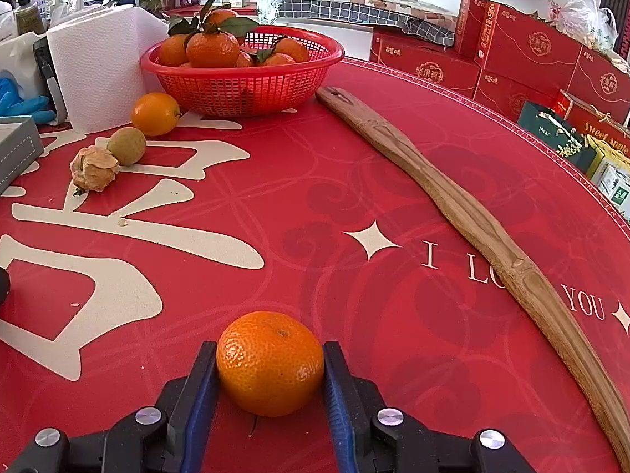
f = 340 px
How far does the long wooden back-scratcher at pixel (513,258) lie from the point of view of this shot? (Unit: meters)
about 0.153 meters
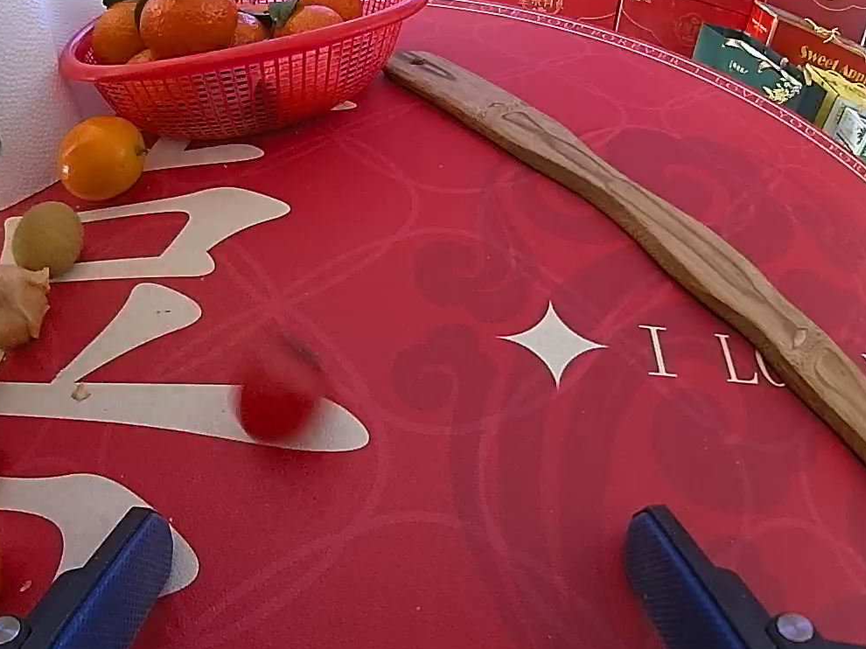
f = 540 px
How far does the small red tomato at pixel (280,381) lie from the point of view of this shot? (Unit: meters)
about 0.137 meters
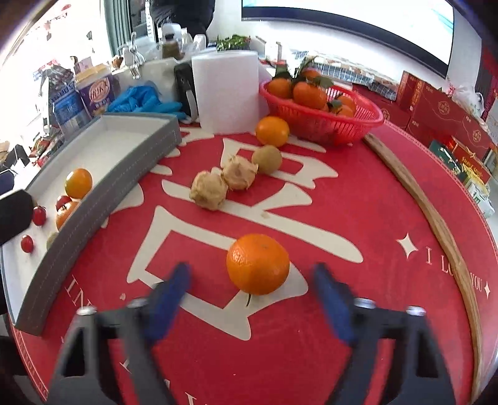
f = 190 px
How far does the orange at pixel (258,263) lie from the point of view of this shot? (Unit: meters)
about 0.095 meters
